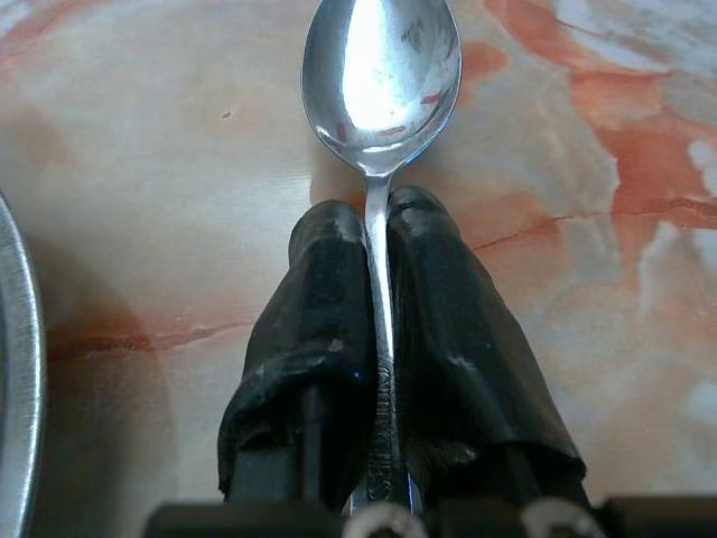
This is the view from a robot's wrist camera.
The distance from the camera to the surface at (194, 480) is 9 cm.
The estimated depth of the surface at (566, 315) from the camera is 11 cm.
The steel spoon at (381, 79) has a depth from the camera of 12 cm.
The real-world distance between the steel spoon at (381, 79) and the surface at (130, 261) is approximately 8 cm.
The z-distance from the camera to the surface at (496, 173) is 13 cm.
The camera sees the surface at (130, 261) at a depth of 12 cm.
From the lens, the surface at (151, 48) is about 16 cm away.
